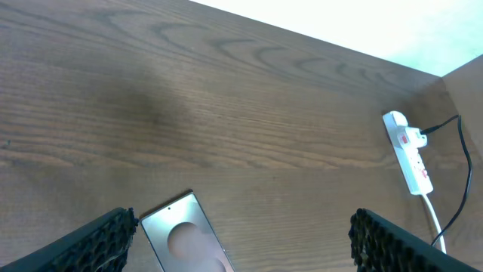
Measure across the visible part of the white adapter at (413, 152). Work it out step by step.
Real size ≈ 20.0 cm
Opposite edges: (398, 111), (428, 192)
Size in pixels = √((428 - 398)² + (192 - 111)²) = 86 px
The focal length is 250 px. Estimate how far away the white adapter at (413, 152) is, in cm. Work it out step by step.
Distance from the camera = focal length × real size / size in pixels = 250 × 20.0 / 86 = 58.1 cm
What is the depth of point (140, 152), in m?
0.340
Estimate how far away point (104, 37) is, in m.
0.383
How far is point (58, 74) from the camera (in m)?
0.332
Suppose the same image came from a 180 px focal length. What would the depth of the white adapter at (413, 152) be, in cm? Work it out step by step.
Distance from the camera = focal length × real size / size in pixels = 180 × 20.0 / 86 = 41.9 cm
